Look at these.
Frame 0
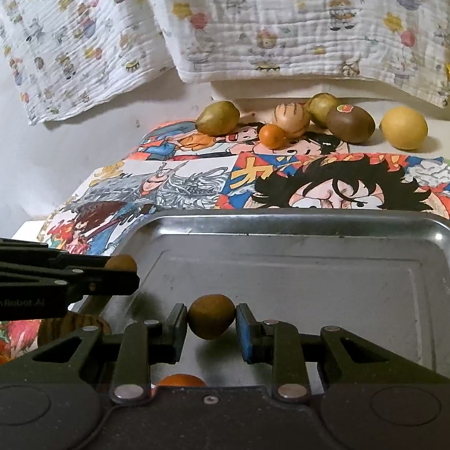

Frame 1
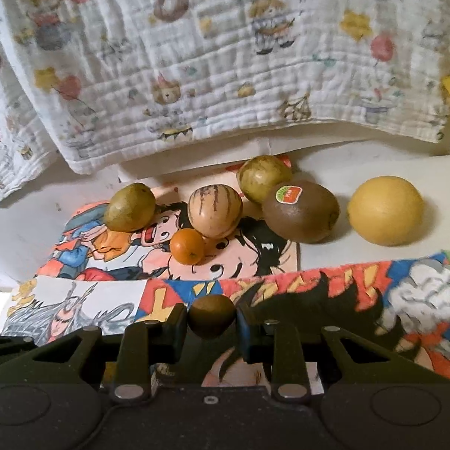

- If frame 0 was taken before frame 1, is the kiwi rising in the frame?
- No
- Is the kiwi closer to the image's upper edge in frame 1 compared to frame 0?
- No
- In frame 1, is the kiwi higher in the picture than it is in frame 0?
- No
